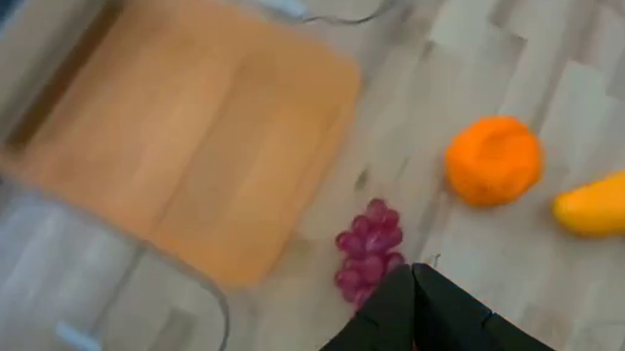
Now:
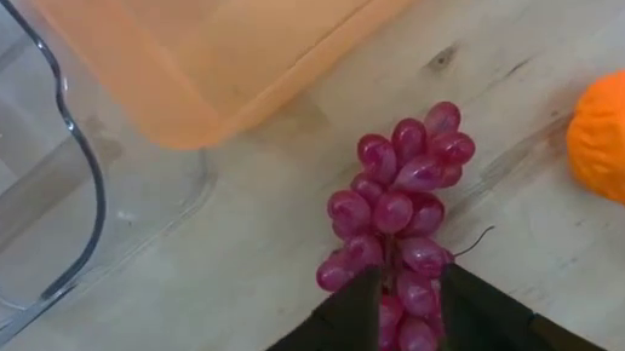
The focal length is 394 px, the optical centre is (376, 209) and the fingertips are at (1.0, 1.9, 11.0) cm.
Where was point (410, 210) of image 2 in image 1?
[381, 263]
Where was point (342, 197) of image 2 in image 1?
[340, 274]
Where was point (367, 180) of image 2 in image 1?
[350, 259]
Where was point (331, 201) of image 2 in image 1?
[334, 278]
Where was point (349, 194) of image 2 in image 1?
[343, 270]
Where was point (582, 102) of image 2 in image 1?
[448, 164]
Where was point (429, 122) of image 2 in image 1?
[368, 213]
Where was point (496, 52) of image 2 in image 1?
[390, 160]
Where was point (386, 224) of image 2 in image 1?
[371, 276]
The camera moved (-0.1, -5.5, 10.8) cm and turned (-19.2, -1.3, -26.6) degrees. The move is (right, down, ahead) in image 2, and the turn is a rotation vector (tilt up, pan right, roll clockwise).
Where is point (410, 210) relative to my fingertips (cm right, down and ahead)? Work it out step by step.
In image 1: (381, 263)
Lens distortion: small
Corrected for the turn = (381, 263) rotated by (19.2, 1.3, 26.6) degrees = (395, 133)
Parallax in y = 133 - 210 = -77 px
Pixels from centre = 133 - 209 = -76 px
Depth = (focal length * move down - pixels from centre * move ahead) / parallax = (394 * (-5.5) - (-76) * 10.8) / (-77) = (-2167 - (-820.8)) / (-77) = -1346.2 / (-77) = 17.5 cm
Right of the camera = (x - centre x) * depth / focal length = (410 - 376) * 17.5 / 394 = 1.5 cm
Down from the camera = (y - centre y) * depth / focal length = (210 - 209) * 17.5 / 394 = 0.0 cm
From the fingertips = (right, down, depth) - fingertips = (1.5, 0.0, 17.5) - (1.0, 1.9, 11.0) = (0.5, -1.9, 6.5) cm
Between the fingers? no
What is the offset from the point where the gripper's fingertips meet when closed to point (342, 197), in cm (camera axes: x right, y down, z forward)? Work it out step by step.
In image 1: (340, 274)
Lens distortion: small
Corrected for the turn = (340, 274) rotated by (19.2, 1.3, 26.6) degrees = (354, 124)
Parallax in y = 124 - 197 = -73 px
Pixels from centre = 124 - 209 = -85 px
Depth = (focal length * move down - pixels from centre * move ahead) / parallax = (394 * (-5.5) - (-85) * 10.8) / (-73) = (-2167 - (-918)) / (-73) = -1249 / (-73) = 17.1 cm
Right of the camera = (x - centre x) * depth / focal length = (342 - 376) * 17.1 / 394 = -1.5 cm
Down from the camera = (y - centre y) * depth / focal length = (197 - 209) * 17.1 / 394 = -0.5 cm
From the fingertips = (right, down, depth) - fingertips = (-1.5, -0.5, 17.1) - (1.0, 1.9, 11.0) = (-2.5, -2.4, 6.1) cm
Between the fingers? no
